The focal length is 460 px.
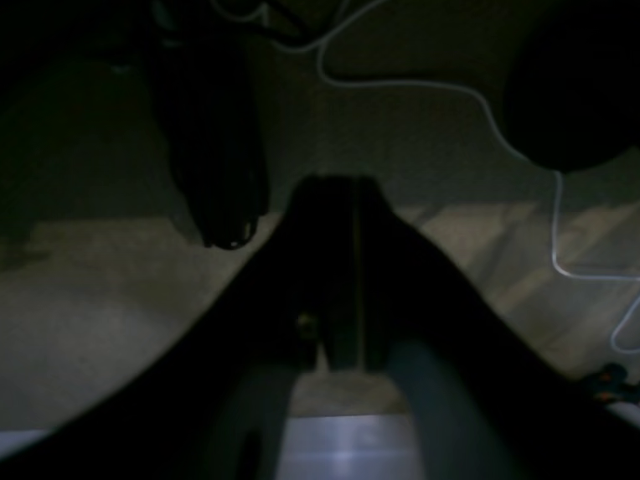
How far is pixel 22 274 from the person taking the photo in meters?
0.744

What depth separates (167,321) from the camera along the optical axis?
2.673 ft

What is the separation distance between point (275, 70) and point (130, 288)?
0.431 m

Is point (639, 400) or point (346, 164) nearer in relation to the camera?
point (346, 164)

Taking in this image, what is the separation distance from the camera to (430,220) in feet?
2.318

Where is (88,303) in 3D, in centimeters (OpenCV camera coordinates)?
(-38.0, 10.6, 78.5)

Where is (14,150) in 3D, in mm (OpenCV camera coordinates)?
(-389, -115, 617)

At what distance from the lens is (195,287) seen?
772 mm

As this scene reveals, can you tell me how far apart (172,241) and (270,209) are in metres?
0.162

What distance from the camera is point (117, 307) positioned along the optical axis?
2.600 ft

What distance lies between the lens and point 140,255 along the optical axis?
0.731 metres

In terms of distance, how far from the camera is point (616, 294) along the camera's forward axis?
2.650ft

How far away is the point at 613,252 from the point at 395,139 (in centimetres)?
44.8

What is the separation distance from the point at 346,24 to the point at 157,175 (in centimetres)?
31.9

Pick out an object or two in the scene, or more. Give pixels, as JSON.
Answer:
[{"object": "white cable", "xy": [553, 220]}]

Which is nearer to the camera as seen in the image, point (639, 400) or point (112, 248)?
point (112, 248)

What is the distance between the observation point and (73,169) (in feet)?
2.091
